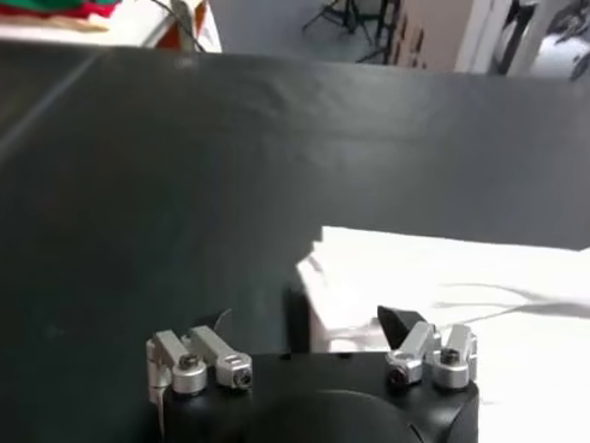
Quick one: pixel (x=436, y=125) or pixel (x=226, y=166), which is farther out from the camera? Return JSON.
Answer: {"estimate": "pixel (x=436, y=125)"}
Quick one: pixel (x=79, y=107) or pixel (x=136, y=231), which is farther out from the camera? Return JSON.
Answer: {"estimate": "pixel (x=79, y=107)"}
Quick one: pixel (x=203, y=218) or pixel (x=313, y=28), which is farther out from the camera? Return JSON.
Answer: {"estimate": "pixel (x=313, y=28)"}
